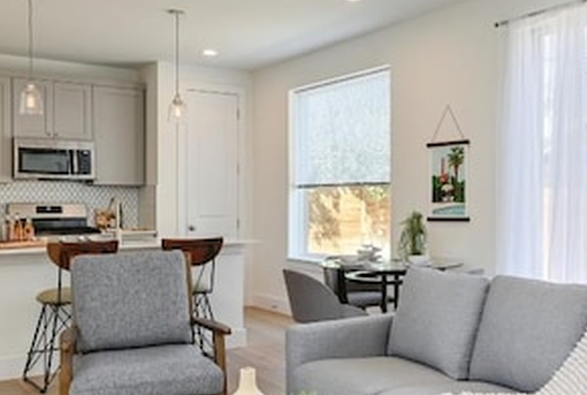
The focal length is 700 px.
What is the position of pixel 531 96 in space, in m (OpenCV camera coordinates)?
(1.57, -0.66, 4.48)

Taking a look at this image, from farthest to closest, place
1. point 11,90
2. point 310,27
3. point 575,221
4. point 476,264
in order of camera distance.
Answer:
point 11,90
point 310,27
point 476,264
point 575,221

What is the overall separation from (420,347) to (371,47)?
3630 millimetres

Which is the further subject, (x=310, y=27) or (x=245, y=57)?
(x=245, y=57)

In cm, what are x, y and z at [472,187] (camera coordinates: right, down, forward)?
(133, -7, 504)

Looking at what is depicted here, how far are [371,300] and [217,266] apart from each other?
1296 mm

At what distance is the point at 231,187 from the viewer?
7952 millimetres

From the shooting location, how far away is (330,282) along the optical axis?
5.40 meters

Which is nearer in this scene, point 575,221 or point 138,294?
point 138,294

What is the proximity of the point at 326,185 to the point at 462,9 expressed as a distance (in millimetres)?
2408

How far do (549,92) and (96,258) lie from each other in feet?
9.62

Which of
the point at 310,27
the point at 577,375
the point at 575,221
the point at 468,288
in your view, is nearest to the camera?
the point at 577,375

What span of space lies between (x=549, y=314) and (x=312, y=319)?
199 centimetres

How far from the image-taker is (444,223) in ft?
17.4

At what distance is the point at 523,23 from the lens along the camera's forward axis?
457 centimetres

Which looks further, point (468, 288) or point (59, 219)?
point (59, 219)

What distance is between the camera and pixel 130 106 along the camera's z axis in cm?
780

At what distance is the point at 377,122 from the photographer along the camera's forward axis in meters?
6.31

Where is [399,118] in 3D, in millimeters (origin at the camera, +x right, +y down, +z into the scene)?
(910, -665, 5845)

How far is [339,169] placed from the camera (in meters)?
6.80

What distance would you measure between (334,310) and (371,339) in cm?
84

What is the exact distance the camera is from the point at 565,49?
4.28m

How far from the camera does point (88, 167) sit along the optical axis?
295 inches
